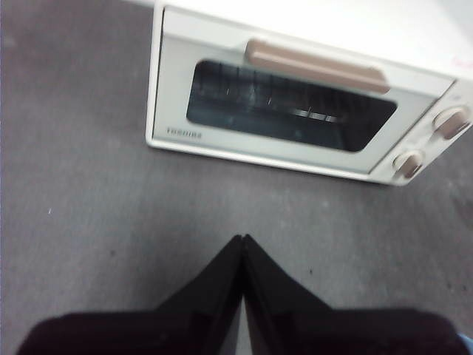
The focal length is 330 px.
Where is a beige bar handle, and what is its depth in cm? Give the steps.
Location: (261, 55)
Edge pixels: (245, 50), (387, 84)
Size in the image = √((387 - 245)² + (84 - 50)²) = 146 px
Actual size ≈ 13.1 cm
Depth = focal length × actual size / size in the image = 330 × 13.1 / 146 = 29.6 cm
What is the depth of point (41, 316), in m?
0.291
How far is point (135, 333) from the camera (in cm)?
5.3
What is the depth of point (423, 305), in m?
0.402
